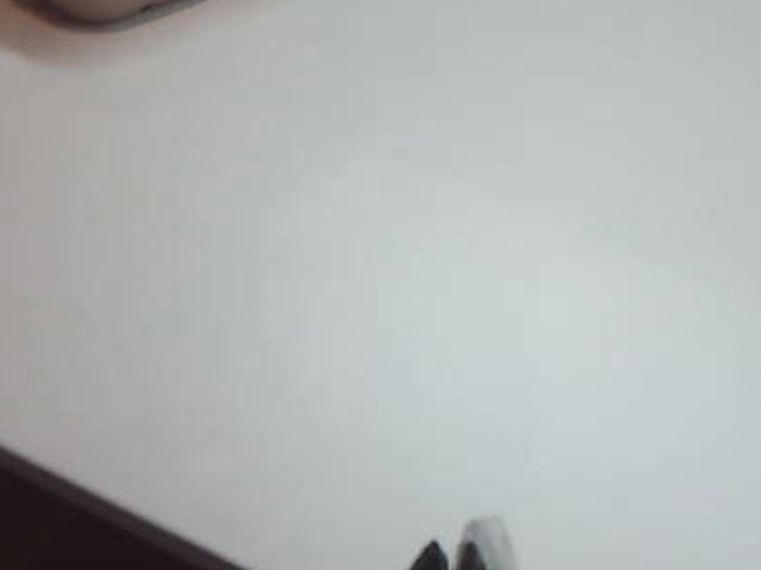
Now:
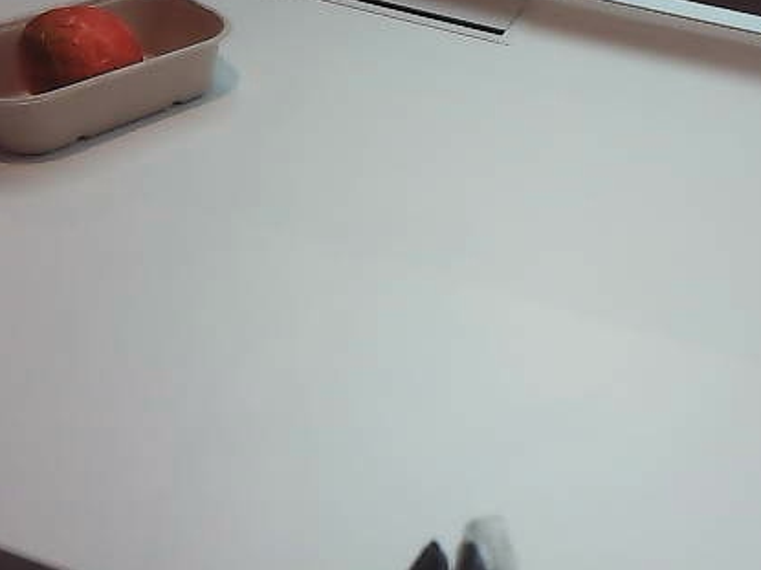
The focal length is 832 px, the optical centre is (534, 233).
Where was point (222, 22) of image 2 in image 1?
out of view
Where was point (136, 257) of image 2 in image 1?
[201, 154]
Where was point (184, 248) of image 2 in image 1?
[250, 148]
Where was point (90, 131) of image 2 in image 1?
[156, 0]
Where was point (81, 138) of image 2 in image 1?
[147, 6]
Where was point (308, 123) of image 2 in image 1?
[385, 9]
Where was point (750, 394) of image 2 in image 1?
out of view
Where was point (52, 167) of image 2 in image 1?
[116, 39]
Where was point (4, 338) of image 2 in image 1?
[66, 235]
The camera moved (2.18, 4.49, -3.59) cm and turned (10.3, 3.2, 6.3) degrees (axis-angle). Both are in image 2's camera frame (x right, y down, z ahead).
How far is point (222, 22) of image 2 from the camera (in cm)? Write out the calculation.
Match in image 1: out of view, so can't triangulate
Depth by eye ~ 60.1 cm
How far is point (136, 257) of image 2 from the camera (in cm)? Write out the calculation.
Match in image 1: (201, 154)
Lens distortion: small
With the camera's turn undone = (201, 154) rotated by (-10.3, -3.2, -6.3) degrees = (146, 344)
Shift in y = 344 - 257 = 87 px
Pixels from centre = 344 - 233 = 111 px
Depth = (focal length * move down - pixels from centre * move ahead) / shift = (832 * 4.49 - 111 * (-3.59)) / 87 = (3735.68 - (-398.49)) / 87 = 4134.17 / 87 = 47.5 cm
